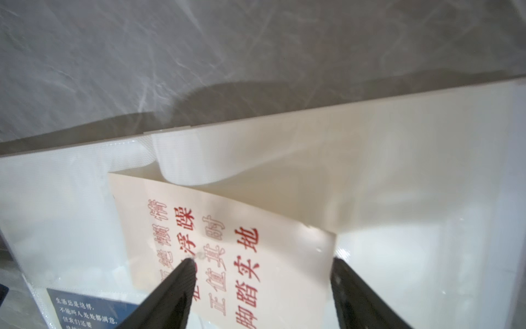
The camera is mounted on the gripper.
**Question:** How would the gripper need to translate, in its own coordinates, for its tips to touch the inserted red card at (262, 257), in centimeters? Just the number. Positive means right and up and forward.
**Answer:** [-0.1, 0.2, 0.5]

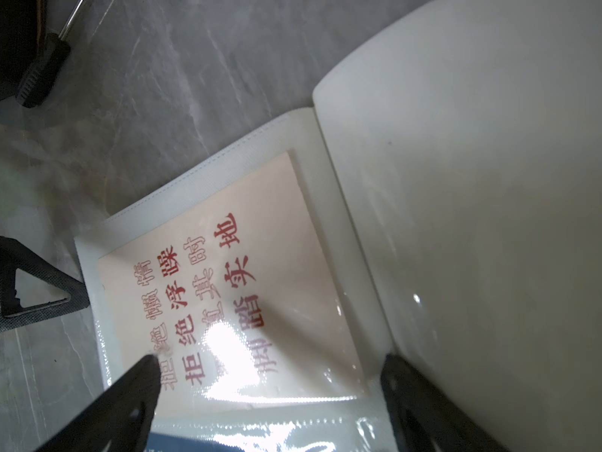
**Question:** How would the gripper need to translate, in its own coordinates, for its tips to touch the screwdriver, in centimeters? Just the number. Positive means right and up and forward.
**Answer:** [-15.9, 9.7, 13.4]

